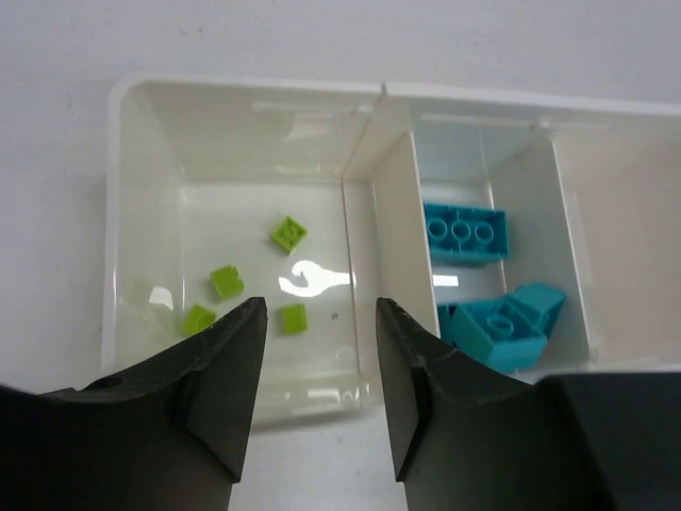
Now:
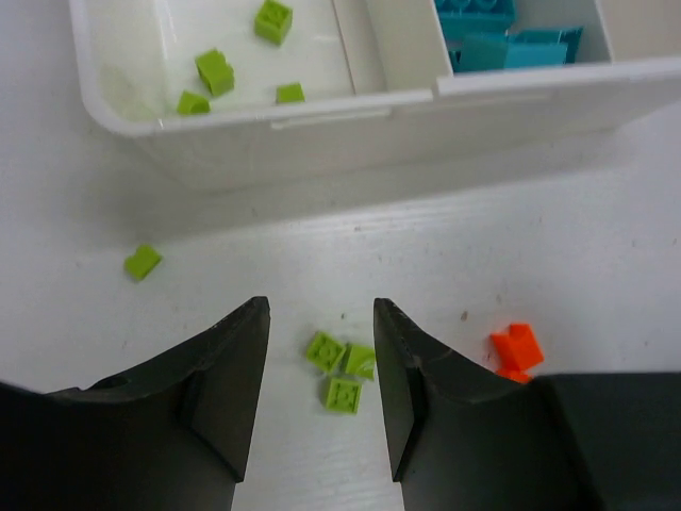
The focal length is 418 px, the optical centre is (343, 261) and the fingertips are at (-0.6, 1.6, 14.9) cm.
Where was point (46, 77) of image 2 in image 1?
[67, 273]
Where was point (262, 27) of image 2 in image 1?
[277, 241]
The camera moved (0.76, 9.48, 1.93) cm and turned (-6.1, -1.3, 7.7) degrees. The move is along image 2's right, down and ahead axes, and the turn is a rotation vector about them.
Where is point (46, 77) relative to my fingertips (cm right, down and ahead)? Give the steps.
Match in image 1: (67, 273)
Lens distortion: small
Without the rotation = (67, 273) rotated by (6.1, 1.3, -7.7) degrees = (82, 264)
Parallax in y = 264 - 77 = 187 px
Pixels from centre = 264 - 261 = 3 px
Depth = (focal length * move down - pixels from centre * move ahead) / parallax = (418 * 9.48 - 3 * 1.93) / 187 = (3962.64 - 5.79) / 187 = 3956.85 / 187 = 21.2 cm
Right of the camera ≈ -15.3 cm
Down from the camera ≈ -9.4 cm
From the fingertips = (right, down, depth) - fingertips = (-15.3, -9.4, 21.2) - (-0.6, 1.6, 14.9) = (-14.7, -11.0, 6.3) cm
Is that point where the fingertips would close? no
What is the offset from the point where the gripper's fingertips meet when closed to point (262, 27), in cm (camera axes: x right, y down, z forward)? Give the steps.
Match in image 1: (277, 241)
Lens distortion: small
Without the rotation = (277, 241) rotated by (6.1, 1.3, -7.7) degrees = (281, 205)
Parallax in y = 205 - 27 = 178 px
Pixels from centre = 205 - 261 = -56 px
Depth = (focal length * move down - pixels from centre * move ahead) / parallax = (418 * 9.48 - (-56) * 1.93) / 178 = (3962.64 - (-108.08)) / 178 = 4070.72 / 178 = 22.9 cm
Right of the camera ≈ -4.5 cm
Down from the camera ≈ -13.0 cm
From the fingertips = (right, down, depth) - fingertips = (-4.5, -13.0, 22.9) - (-0.6, 1.6, 14.9) = (-3.9, -14.6, 8.0) cm
Is that point where the fingertips would close? no
